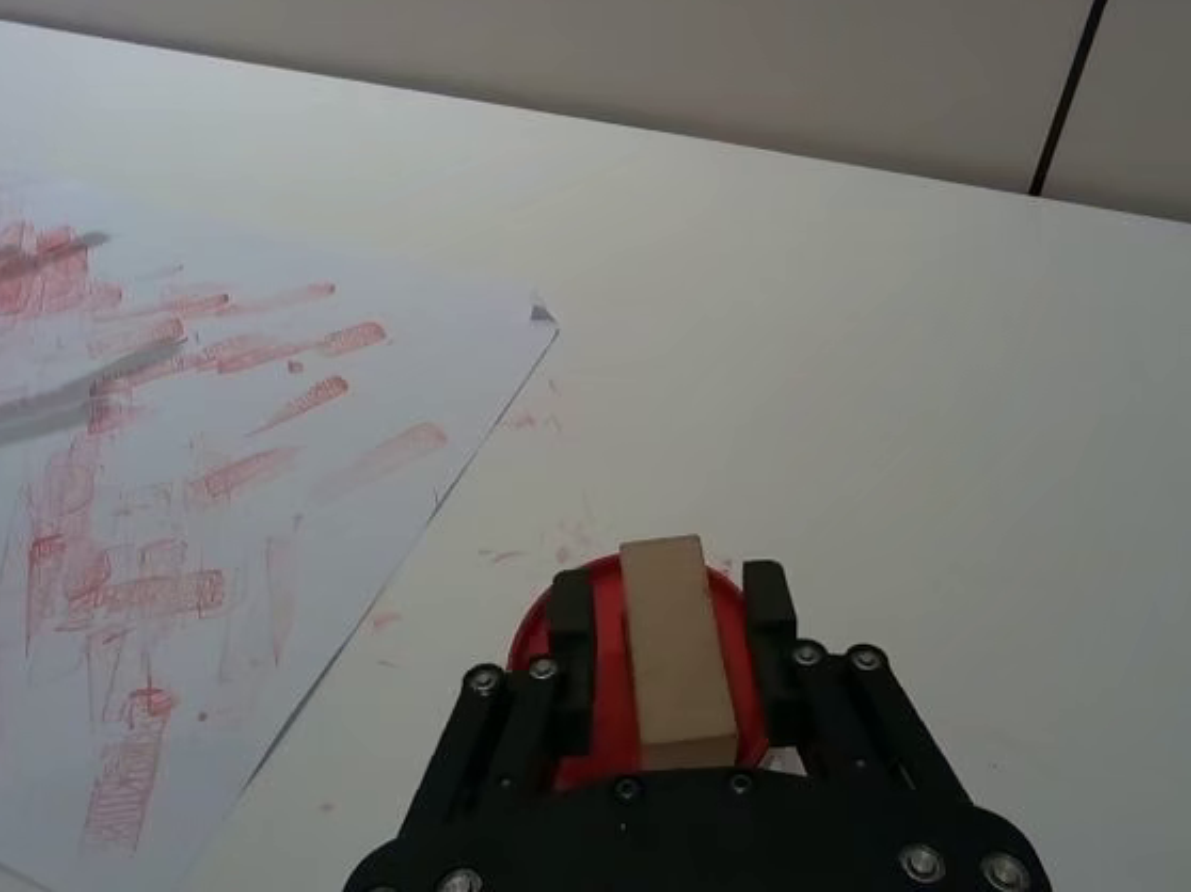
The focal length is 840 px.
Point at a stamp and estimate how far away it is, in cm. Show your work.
Pixel: (675, 662)
Endpoints: (633, 658), (720, 648)
Apparent span = sqrt((720 - 633)**2 + (658 - 648)**2) = 88 px
Real span ~ 1.6 cm
Depth = focal length * real span / apparent span = 840 * 1.6 / 88 = 15.3 cm
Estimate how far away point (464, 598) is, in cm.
23.0
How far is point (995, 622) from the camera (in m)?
0.228
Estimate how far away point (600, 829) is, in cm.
10.4
